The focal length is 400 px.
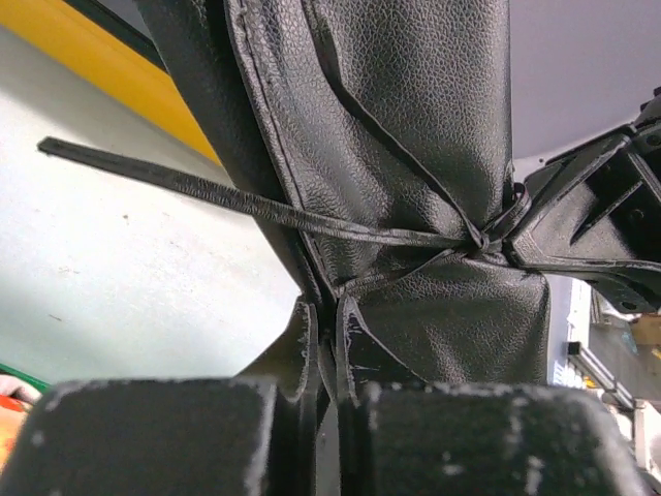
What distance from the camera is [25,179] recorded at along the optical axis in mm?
333

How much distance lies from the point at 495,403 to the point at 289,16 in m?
0.11

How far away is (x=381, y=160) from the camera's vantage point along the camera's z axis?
14.9cm

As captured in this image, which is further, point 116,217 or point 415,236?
point 116,217

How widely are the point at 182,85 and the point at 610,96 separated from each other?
78.1 centimetres

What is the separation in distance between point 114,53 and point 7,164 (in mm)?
128

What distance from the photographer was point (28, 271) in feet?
1.05

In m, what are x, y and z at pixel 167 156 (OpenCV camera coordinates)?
(-0.171, -0.097, 0.413)

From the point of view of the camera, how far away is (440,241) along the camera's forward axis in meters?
0.17

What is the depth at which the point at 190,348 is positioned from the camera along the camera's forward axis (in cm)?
38.4

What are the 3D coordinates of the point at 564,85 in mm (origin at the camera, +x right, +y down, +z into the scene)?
(400, -288, 694)

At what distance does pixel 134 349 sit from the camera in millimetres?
355

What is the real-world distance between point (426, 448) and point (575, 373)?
3.454 feet

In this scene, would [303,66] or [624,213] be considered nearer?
[303,66]

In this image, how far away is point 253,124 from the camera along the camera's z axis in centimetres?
11.6

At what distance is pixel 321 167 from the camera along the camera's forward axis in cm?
13.3

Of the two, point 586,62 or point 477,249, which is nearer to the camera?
point 477,249

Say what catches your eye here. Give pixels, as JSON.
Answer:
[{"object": "thin strap", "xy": [207, 191]}]
